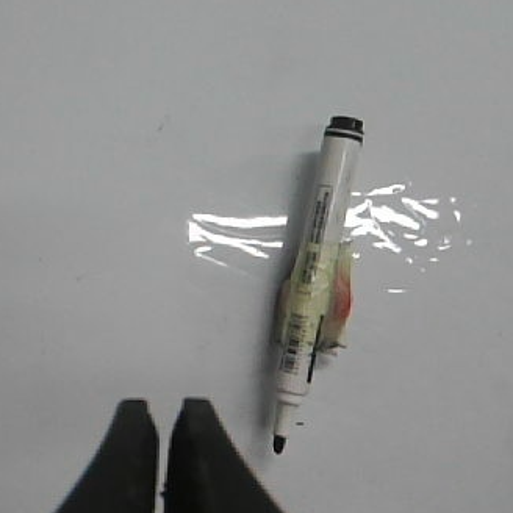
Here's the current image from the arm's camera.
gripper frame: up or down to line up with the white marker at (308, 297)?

Down

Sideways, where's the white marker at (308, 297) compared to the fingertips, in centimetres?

Right: 5.9 centimetres

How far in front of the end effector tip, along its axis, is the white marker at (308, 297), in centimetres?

17.7 centimetres

